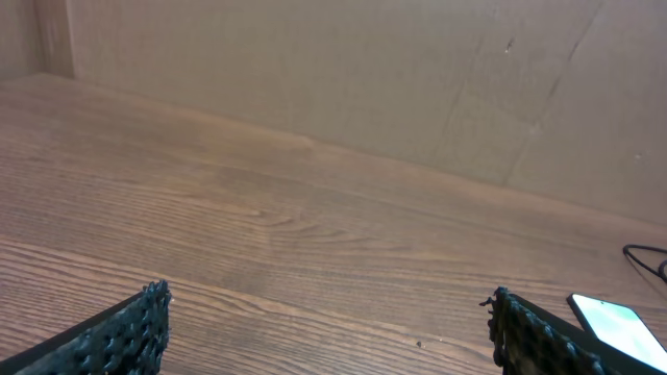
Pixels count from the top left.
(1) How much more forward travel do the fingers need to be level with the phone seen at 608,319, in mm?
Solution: 188
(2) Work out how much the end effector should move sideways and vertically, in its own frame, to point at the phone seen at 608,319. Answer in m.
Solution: right 0.291, down 0.209
